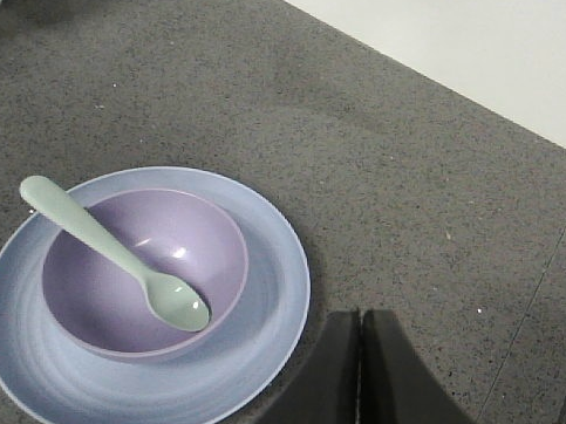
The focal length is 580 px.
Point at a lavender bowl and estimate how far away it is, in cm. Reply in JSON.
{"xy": [181, 233], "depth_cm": 46.5}
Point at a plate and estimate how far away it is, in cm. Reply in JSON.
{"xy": [95, 397], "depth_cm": 37.9}
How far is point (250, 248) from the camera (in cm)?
46.8
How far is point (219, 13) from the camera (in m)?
0.680
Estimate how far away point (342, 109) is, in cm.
61.3
